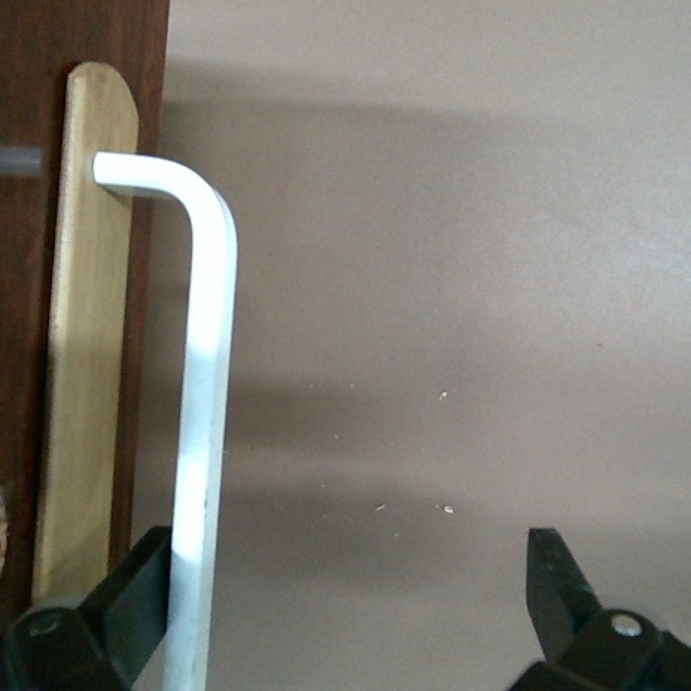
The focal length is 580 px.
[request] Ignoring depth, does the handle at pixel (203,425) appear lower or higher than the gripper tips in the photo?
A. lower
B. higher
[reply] B
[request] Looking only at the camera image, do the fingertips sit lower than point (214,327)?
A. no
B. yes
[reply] B
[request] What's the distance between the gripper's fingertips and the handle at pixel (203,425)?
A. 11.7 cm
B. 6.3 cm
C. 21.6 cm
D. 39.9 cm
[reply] B
